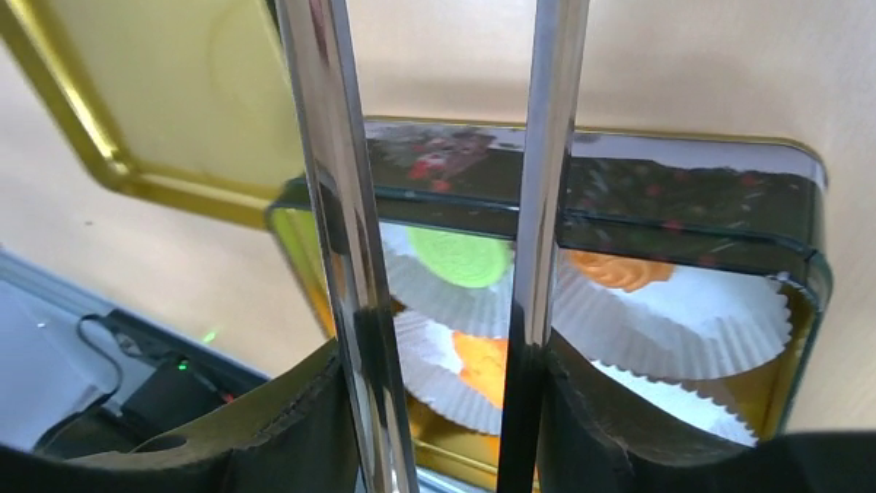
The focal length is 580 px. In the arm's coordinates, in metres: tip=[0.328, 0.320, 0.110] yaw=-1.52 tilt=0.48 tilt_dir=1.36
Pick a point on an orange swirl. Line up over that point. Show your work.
Orange swirl: at (614, 272)
Spot straight below the gripper: (555, 172)
Offset right in the picture ≈ 0.029 m
Offset up in the picture ≈ -0.021 m
Picture right, in the arm's axes = (cos(yaw), sin(yaw)) = (cos(-1.52), sin(-1.52)) = (0.051, -0.999)
Picture up, in the arm's axes = (-sin(yaw), cos(yaw)) = (0.999, 0.051)
Move = offset right × picture right + offset up × picture up = 0.029 × (0.051, -0.999) + (-0.021) × (0.999, 0.051) = (-0.019, -0.030) m
Target = tip + move = (0.328, 0.320) + (-0.019, -0.030) = (0.309, 0.290) m
Length of the move = √((-0.019)² + (-0.030)²) = 0.036 m
Lined up already (within 0.02 m)? 0.036 ≥ 0.02, so no
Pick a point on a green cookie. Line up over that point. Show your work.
Green cookie: at (464, 260)
Spot straight below the gripper: (555, 172)
Offset right in the picture ≈ -0.029 m
Offset up in the picture ≈ -0.042 m
Picture right, in the arm's axes = (cos(yaw), sin(yaw)) = (cos(-1.52), sin(-1.52)) = (0.051, -0.999)
Picture up, in the arm's axes = (-sin(yaw), cos(yaw)) = (0.999, 0.051)
Move = offset right × picture right + offset up × picture up = -0.029 × (0.051, -0.999) + (-0.042) × (0.999, 0.051) = (-0.043, 0.027) m
Target = tip + move = (0.328, 0.320) + (-0.043, 0.027) = (0.285, 0.347) m
Length of the move = √((-0.043)² + 0.027²) = 0.051 m
Lined up already (within 0.02 m)? 0.051 ≥ 0.02, so no
